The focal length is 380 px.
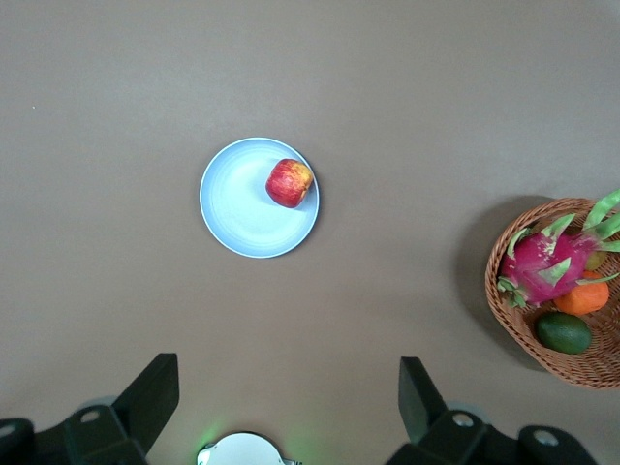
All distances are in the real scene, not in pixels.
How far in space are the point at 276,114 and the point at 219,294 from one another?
13.04 inches

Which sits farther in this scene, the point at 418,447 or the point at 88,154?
the point at 88,154

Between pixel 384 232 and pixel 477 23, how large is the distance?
14.18 inches

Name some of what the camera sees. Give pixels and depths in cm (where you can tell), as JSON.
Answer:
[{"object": "apple", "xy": [289, 183], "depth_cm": 56.3}, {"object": "basket", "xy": [513, 310]}, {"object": "blue plate", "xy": [243, 207], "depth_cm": 64.3}]

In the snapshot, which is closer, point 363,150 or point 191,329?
point 363,150

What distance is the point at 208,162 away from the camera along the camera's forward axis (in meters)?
0.639

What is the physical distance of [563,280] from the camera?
0.517 meters

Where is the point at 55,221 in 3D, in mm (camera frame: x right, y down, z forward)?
(-463, -27, 669)

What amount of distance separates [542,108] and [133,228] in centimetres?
72.0

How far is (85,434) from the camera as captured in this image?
0.314 feet

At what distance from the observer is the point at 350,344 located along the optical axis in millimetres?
683

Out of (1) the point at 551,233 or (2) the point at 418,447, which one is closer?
(2) the point at 418,447

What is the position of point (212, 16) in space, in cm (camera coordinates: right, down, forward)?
(-16.2, -35.4, 60.0)

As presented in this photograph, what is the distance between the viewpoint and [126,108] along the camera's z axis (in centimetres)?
63.0

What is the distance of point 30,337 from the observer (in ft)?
2.326

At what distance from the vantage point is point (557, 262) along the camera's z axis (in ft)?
1.683

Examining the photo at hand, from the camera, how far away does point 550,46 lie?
58.4 cm

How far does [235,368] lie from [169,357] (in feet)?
1.970
